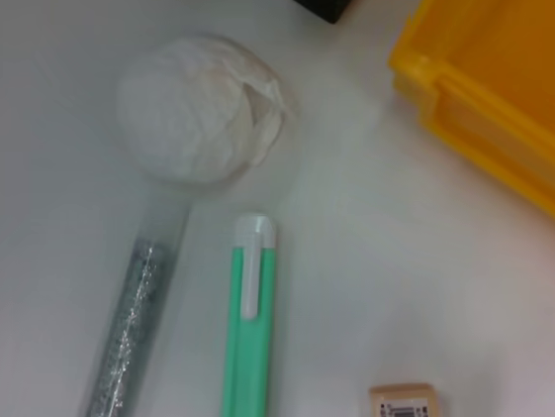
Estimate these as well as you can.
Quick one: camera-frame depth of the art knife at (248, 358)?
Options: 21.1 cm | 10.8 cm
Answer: 21.1 cm
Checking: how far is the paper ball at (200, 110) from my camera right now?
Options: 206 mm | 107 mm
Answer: 206 mm
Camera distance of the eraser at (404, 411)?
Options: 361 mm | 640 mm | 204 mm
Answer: 204 mm
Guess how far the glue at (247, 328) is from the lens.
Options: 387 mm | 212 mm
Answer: 212 mm
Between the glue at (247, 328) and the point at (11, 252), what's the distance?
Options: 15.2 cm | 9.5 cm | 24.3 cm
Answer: 9.5 cm
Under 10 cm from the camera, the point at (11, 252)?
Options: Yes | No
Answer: No
